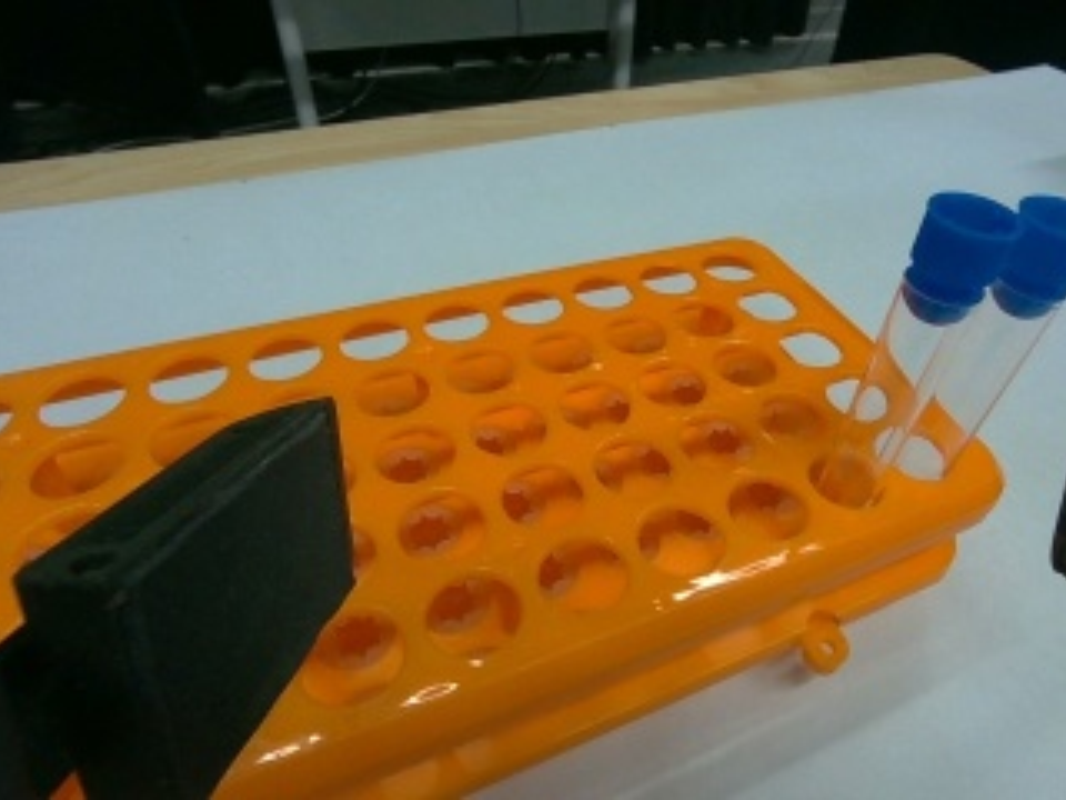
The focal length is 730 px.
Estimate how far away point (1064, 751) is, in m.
0.177
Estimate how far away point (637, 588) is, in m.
0.146
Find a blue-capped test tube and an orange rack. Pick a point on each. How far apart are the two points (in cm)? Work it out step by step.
Blue-capped test tube: pixel (964, 241), depth ≈ 12.0 cm
Orange rack: pixel (604, 548), depth ≈ 15.3 cm
Offset in the image plane ≈ 8.4 cm
Depth offset = 15.3 - 12.0 = 3.3 cm
Distance = √(offset in the image plane² + depth offset²) = √(8.4² + 3.3²) = 9.0 cm
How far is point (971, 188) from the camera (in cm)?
40.6
